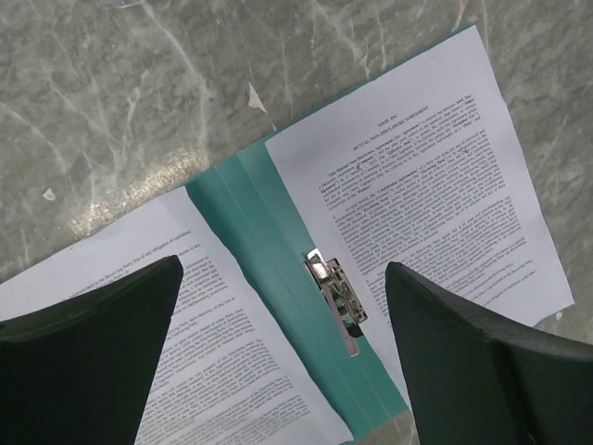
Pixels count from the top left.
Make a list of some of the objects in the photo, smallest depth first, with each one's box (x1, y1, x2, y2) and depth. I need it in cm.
green folder: [186, 134, 407, 439], 30.2 cm
white printed paper: [266, 27, 574, 405], 31.9 cm
silver metal clip: [305, 248, 368, 357], 32.3 cm
white printed paper: [0, 189, 352, 445], 32.6 cm

